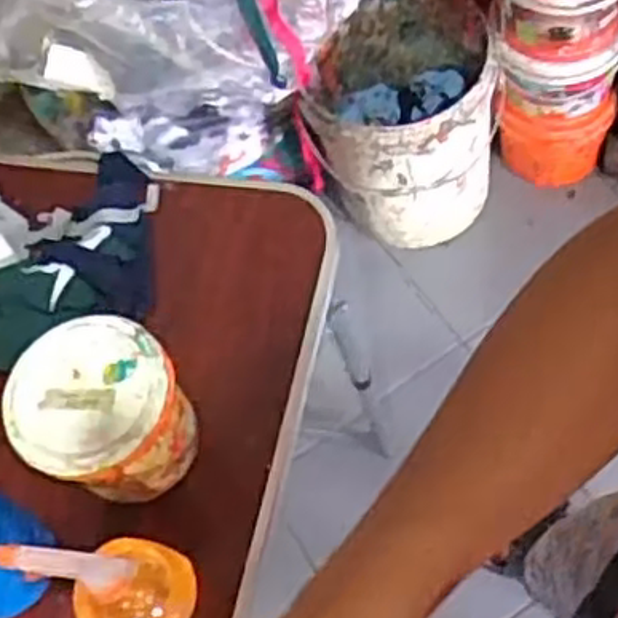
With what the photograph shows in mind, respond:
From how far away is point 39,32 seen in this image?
1.35 m

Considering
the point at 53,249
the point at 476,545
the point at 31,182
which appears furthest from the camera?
the point at 31,182

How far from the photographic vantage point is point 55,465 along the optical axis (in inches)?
30.63

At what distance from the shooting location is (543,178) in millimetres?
1724

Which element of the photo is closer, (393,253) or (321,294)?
(321,294)

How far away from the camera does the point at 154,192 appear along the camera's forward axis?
1009mm

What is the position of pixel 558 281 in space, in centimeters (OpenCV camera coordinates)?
(11.3, -1.2, 43.7)

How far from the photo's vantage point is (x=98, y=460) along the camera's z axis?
771 millimetres

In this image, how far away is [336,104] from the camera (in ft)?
5.39

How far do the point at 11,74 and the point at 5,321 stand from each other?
60.2 centimetres

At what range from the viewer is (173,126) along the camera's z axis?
5.199 feet

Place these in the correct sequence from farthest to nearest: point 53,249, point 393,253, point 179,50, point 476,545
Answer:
point 393,253
point 179,50
point 53,249
point 476,545

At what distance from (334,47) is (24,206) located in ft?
2.22

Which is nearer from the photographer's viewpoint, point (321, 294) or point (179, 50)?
point (321, 294)

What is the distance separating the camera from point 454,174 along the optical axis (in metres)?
1.52

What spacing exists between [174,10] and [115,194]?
0.40 m

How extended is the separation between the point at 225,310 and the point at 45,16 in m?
0.58

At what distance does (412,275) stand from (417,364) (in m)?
0.17

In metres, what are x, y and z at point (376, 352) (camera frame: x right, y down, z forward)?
(0.106, 0.067, 1.535)

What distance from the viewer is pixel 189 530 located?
0.98 metres

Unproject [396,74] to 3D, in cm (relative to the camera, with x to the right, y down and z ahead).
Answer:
(14.7, -39.2, 162.3)

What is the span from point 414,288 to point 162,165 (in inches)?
18.22
